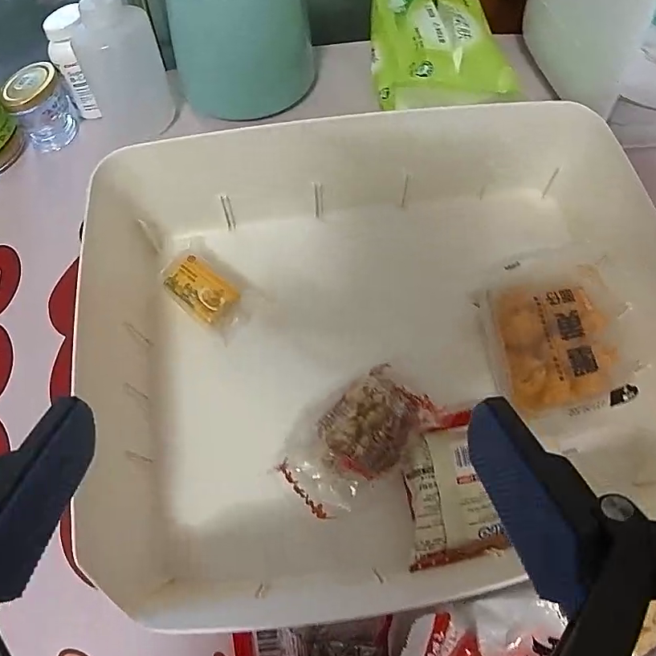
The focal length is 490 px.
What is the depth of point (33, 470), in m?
0.077
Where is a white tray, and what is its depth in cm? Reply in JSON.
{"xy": [438, 143], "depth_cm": 28.3}
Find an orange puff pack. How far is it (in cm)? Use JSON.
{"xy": [556, 342], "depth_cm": 23.3}
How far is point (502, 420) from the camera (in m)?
0.093
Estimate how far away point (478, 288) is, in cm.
28.3
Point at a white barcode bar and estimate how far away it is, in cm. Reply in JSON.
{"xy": [446, 498], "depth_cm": 22.5}
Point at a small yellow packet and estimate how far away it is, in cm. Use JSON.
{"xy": [201, 290], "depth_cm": 29.2}
